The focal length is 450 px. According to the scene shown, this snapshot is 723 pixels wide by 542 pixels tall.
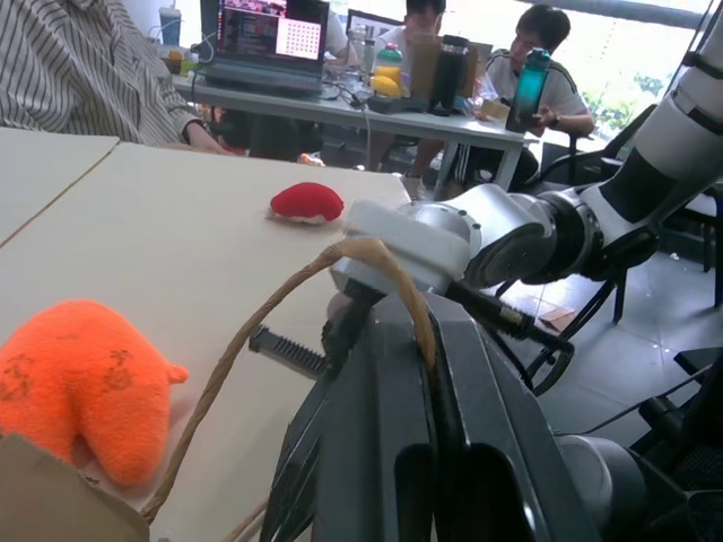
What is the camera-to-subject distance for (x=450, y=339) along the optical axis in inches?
2.76

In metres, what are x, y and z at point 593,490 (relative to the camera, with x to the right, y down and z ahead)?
(0.175, 0.164, 0.335)

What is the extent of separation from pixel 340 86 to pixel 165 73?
44.2 cm

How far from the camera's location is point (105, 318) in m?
0.264

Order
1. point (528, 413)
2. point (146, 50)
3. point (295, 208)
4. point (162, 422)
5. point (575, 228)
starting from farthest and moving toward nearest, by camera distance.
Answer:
point (146, 50)
point (295, 208)
point (575, 228)
point (162, 422)
point (528, 413)

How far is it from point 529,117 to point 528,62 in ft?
0.415

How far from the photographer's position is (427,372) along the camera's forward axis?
0.067 meters

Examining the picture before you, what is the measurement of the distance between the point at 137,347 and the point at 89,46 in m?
0.833

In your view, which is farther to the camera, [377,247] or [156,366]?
[156,366]

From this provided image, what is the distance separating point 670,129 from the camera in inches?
11.53

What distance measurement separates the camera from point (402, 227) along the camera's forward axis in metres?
0.171

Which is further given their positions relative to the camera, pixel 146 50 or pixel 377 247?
pixel 146 50

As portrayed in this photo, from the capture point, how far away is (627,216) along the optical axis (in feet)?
1.087

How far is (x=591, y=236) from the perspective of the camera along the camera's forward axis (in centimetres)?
33.5

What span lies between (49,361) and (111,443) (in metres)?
0.056

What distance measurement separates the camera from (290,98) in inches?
40.24

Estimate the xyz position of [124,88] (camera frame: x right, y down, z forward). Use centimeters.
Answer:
(-46.3, -36.3, 85.7)

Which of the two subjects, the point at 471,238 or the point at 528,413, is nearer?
the point at 528,413

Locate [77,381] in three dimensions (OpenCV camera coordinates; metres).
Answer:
(-0.147, 0.055, 0.228)

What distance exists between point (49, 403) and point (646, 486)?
16.31 inches

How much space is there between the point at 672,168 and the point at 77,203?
0.557 metres

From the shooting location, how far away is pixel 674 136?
291mm

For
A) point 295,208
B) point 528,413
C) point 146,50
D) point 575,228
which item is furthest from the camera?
point 146,50
